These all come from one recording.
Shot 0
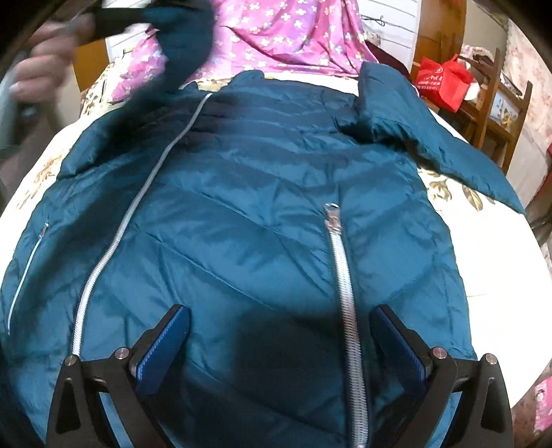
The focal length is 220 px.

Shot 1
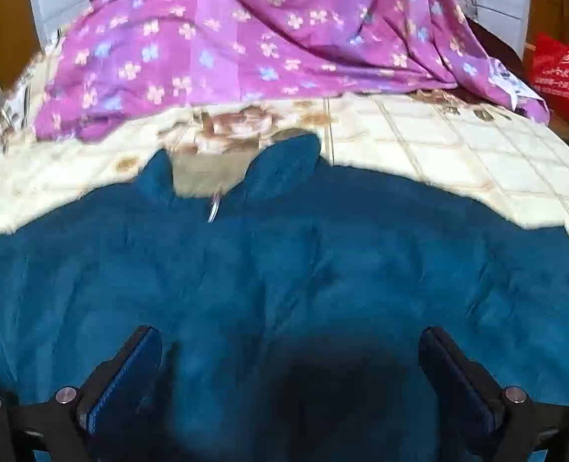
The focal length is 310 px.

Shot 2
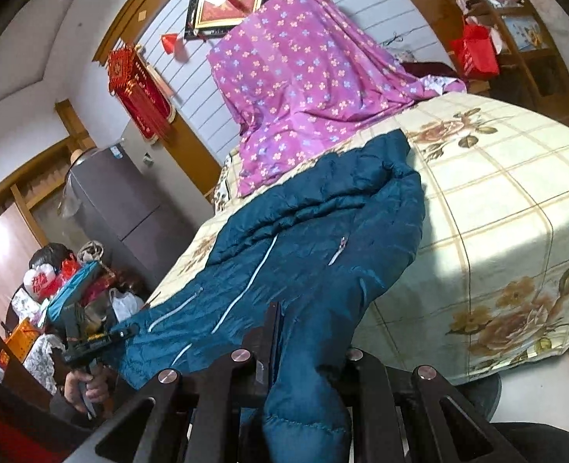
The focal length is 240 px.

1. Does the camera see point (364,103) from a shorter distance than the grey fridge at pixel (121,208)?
Yes
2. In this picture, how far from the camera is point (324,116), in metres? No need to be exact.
1.20
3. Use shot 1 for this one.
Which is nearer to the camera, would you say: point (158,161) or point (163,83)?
point (158,161)
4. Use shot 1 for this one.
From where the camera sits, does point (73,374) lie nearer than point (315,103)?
Yes
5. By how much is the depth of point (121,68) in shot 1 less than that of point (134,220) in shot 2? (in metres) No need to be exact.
1.03
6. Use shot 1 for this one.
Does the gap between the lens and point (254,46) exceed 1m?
No
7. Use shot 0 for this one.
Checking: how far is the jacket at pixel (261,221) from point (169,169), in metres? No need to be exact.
0.12
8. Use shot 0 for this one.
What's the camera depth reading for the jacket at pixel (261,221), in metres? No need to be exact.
0.15
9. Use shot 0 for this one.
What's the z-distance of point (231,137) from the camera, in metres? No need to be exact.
0.24
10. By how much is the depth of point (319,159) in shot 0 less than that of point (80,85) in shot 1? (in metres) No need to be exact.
0.29
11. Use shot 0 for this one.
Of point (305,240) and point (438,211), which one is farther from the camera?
point (438,211)
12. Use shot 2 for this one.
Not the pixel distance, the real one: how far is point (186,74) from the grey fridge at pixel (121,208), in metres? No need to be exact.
1.09
